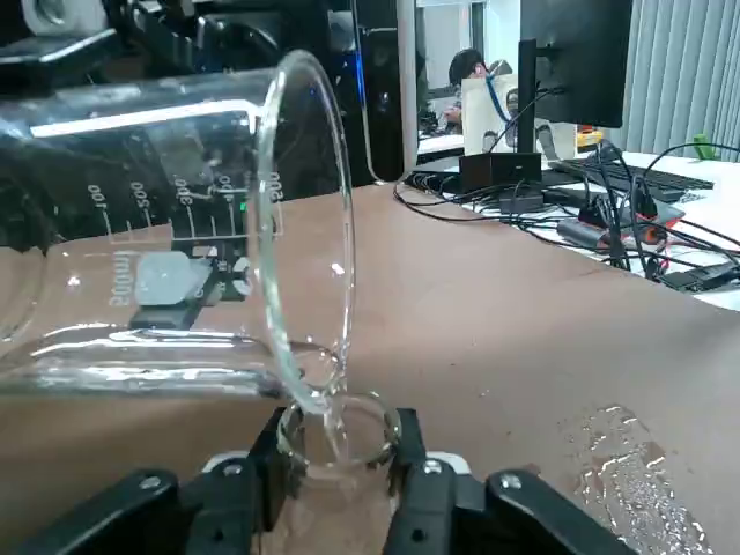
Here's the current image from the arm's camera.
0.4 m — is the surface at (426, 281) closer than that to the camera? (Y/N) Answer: N.
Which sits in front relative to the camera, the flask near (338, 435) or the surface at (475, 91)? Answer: The flask near (338, 435).
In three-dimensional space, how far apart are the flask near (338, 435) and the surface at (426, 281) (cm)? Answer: 48.3 cm.
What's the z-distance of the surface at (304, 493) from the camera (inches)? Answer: 5.8 in.
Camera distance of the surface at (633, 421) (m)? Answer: 0.334 m.
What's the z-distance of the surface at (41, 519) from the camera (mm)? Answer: 313 mm.
